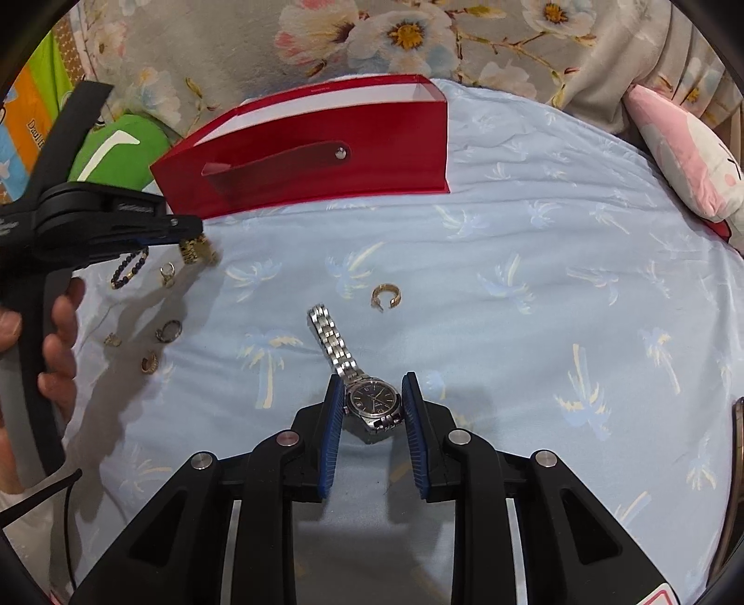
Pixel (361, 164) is 3cm above the bed.
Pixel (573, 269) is 0cm above the bed.
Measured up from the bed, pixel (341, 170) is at 3cm.
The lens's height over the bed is 13cm.
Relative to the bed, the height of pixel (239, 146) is 7cm.
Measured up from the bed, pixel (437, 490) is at 6cm.
